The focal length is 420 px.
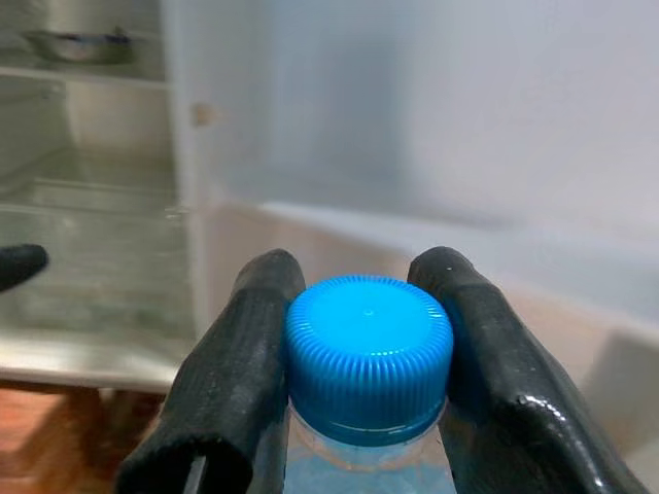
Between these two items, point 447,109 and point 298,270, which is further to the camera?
point 447,109

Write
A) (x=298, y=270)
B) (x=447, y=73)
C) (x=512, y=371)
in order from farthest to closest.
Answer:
(x=447, y=73) → (x=298, y=270) → (x=512, y=371)

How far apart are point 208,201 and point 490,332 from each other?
26.9cm

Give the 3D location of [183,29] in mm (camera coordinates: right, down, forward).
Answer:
(-90, -135, 257)

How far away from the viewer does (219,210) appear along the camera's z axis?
30.7 centimetres

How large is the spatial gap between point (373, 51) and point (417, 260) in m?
0.21

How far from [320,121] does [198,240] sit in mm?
127

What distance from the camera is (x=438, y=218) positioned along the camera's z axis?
265mm

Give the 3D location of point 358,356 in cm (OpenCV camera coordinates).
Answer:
(0.5, 1.7, 6.3)

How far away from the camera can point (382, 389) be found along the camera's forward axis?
62 mm

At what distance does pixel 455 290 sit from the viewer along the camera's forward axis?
0.08m

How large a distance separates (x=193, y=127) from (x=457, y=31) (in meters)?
0.18

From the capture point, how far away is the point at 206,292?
13.44 inches

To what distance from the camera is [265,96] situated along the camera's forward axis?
31.2cm

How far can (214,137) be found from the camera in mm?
298

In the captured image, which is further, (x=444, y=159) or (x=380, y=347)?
(x=444, y=159)

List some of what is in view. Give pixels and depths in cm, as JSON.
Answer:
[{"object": "blue cap", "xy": [369, 345], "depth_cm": 6.5}]

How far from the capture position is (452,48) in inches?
9.56
